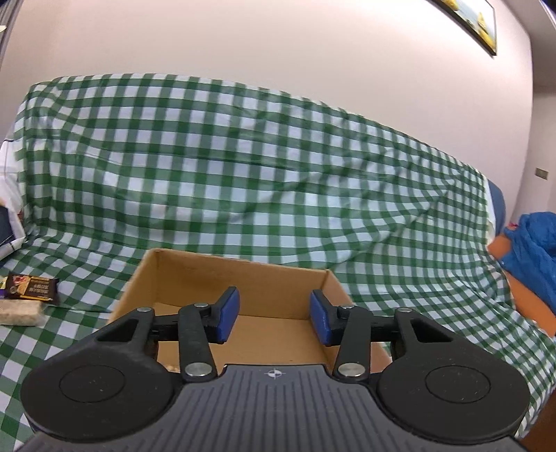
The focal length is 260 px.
The open cardboard box near <243, 278> closer than 60 centimetres to the lens? True or false? True
Distance from camera to the green checked cloth near <243, 173> minus distance to the spot at <212, 338>: what is it? 50.8 centimetres
Distance between the spot at <82, 96> and the green checked cloth near <243, 173> please 49.2 centimetres
hey which is further back, the spot at <82, 96> or the spot at <383, 139> The spot at <383, 139>
Say which is nearer to the lens: the spot at <428, 123> or the spot at <264, 208>. The spot at <264, 208>
At what distance from the camera does the spot at <133, 345> appear? 6.3 centimetres
Estimate the distance between the camera and the spot at <388, 283>. 66.2 centimetres
